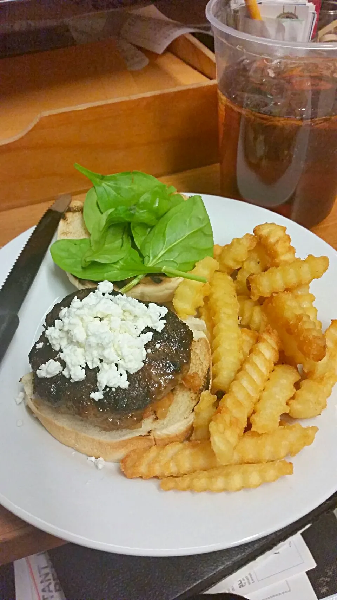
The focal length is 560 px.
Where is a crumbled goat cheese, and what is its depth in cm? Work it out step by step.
Pixel: (104, 336)
Endpoints: (41, 368), (165, 308)
Apparent size = sqrt((165 - 41)**2 + (368 - 308)**2) = 138 px
Real size ~ 8.1 cm
Depth = focal length * real size / apparent size = 560 * 8.1 / 138 = 32.9 cm
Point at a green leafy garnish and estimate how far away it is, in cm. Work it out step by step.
Pixel: (137, 231)
Endpoints: (54, 242), (210, 224)
Apparent size = sqrt((210 - 54)**2 + (242 - 224)**2) = 157 px
Real size ~ 11.8 cm
Depth = focal length * real size / apparent size = 560 * 11.8 / 157 = 42.1 cm
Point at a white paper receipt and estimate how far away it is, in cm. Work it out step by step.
Pixel: (270, 569)
Endpoints: (207, 592), (308, 550)
Apparent size = sqrt((308 - 207)**2 + (592 - 550)**2) = 109 px
Real size ~ 7.7 cm
Depth = focal length * real size / apparent size = 560 * 7.7 / 109 = 39.6 cm
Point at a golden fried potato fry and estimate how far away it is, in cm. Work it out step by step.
Pixel: (207, 457)
Endpoints: (120, 466), (313, 437)
Apparent size = sqrt((313 - 120)**2 + (466 - 437)**2) = 195 px
Real size ~ 10.9 cm
Depth = focal length * real size / apparent size = 560 * 10.9 / 195 = 31.3 cm
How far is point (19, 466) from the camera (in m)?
0.33
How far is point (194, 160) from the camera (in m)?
0.55
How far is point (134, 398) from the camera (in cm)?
32.9
